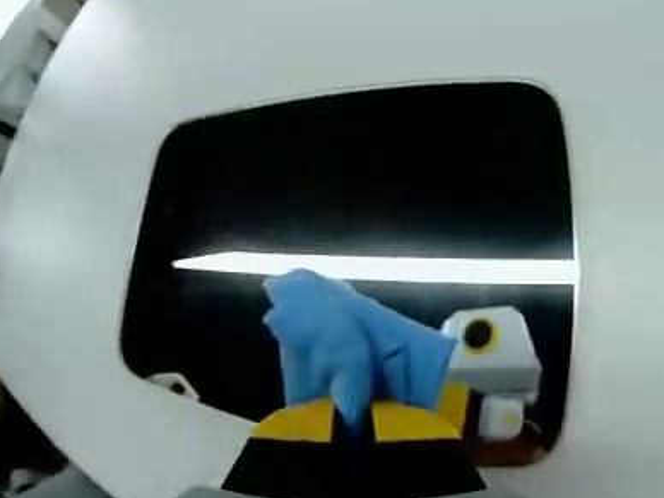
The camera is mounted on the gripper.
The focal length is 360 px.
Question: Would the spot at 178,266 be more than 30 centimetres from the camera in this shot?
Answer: No

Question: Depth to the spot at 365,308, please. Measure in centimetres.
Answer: 11.8 centimetres

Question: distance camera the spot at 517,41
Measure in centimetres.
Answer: 14.2 centimetres

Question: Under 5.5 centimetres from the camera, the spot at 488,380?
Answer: No

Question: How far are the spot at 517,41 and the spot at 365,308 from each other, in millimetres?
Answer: 149 millimetres

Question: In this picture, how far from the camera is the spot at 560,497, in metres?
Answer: 0.094 metres

